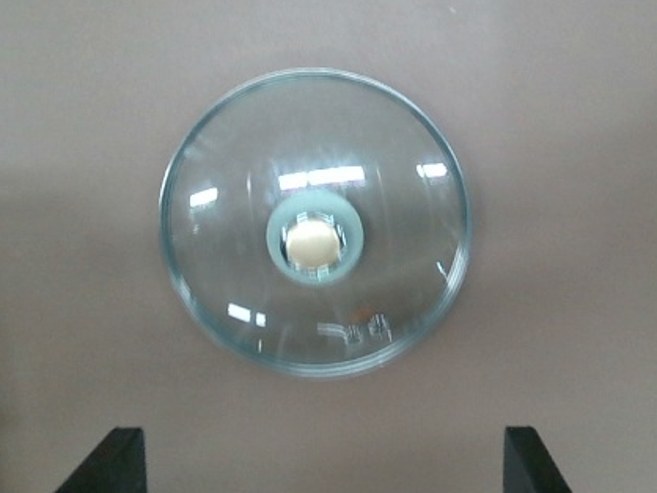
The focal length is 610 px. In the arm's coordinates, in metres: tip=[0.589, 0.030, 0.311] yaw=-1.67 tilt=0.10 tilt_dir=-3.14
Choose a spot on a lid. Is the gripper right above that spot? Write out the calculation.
Lid: at (316, 231)
Spot straight below the gripper: (346, 226)
Error right in the image: about -0.020 m
Error up in the image: about 0.000 m
Image right, in the arm's axes = (cos(yaw), sin(yaw)) = (cos(-1.67), sin(-1.67)) = (-0.099, -0.995)
Image up, in the arm's axes = (-sin(yaw), cos(yaw)) = (0.995, -0.099)
Move = error right * image right + error up * image up = -0.020 * (-0.099, -0.995) + 0.000 * (0.995, -0.099) = (0.002, 0.020) m
Target = tip + move = (0.589, 0.030) + (0.002, 0.020) = (0.591, 0.050) m
Length of the move = sqrt(0.002^2 + 0.020^2) = 0.02010 m
Lined up (within 0.02 m)? 0.02010 >= 0.02, so no
